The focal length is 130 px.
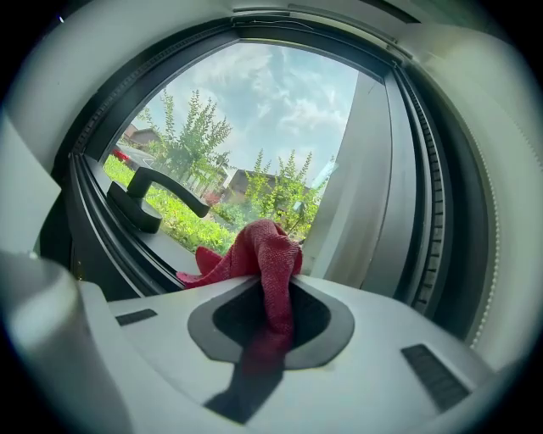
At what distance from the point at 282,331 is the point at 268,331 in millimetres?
11

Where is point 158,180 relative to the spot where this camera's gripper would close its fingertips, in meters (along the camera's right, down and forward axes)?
(-0.126, -0.090, 0.008)

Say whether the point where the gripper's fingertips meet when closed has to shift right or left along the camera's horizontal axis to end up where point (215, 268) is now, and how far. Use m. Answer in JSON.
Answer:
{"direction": "left", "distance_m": 0.044}

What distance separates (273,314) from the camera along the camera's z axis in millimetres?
77

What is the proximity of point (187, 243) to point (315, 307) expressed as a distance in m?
0.535

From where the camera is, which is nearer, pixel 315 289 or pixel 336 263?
pixel 315 289

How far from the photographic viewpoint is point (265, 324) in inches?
3.10

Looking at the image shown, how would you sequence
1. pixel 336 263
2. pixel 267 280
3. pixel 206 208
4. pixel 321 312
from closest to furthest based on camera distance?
pixel 321 312 < pixel 267 280 < pixel 206 208 < pixel 336 263

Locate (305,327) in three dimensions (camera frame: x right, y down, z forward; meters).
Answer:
(0.021, 0.078, 0.069)

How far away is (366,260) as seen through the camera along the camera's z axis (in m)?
0.153

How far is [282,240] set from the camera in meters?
0.100

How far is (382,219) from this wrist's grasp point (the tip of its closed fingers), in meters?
0.177

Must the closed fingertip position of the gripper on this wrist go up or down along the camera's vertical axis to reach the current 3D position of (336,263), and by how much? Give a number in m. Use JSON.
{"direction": "down", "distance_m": 0.048}

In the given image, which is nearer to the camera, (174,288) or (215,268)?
(174,288)

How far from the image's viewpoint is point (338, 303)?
0.185 feet

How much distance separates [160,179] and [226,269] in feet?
0.406

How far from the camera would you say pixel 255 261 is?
0.100 metres

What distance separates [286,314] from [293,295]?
16mm

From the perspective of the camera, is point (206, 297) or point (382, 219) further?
point (382, 219)

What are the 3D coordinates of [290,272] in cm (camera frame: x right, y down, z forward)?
(1.2, 4.4, 9.0)

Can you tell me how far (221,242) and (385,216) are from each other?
63.1 cm

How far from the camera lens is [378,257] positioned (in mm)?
133

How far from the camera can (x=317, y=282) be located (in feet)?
0.270

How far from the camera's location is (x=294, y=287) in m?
0.081

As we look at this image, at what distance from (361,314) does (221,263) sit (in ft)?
0.345

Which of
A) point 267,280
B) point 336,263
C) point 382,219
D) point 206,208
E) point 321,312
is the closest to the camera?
point 321,312

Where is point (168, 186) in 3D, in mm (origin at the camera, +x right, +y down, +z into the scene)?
(-114, -29, 113)
